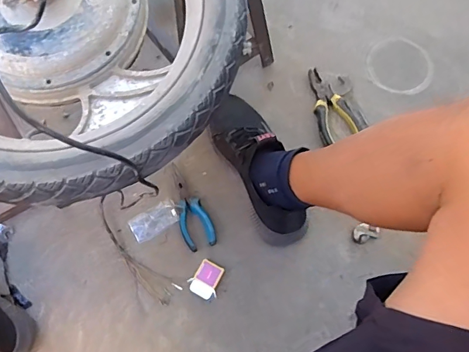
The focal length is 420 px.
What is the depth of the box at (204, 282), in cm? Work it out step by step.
Edge pixels: (216, 263), (198, 296)
Actual span across the view ≈ 6.3 cm
Apparent span = sqrt((216 - 198)^2 + (296 - 263)^2) = 38 px
Distance = focal length * actual span / apparent span = 420 * 6.3 / 38 = 69.6 cm
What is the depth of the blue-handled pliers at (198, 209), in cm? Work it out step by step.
Edge pixels: (175, 166), (213, 246)
Actual span across the view ≈ 15.5 cm
Apparent span = sqrt((213 - 175)^2 + (246 - 166)^2) = 89 px
Distance = focal length * actual span / apparent span = 420 * 15.5 / 89 = 73.1 cm
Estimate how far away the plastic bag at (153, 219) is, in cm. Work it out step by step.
Edge pixels: (130, 230), (175, 204)
Actual span across the view ≈ 9.2 cm
Apparent span = sqrt((175 - 130)^2 + (230 - 204)^2) = 52 px
Distance = focal length * actual span / apparent span = 420 * 9.2 / 52 = 74.3 cm
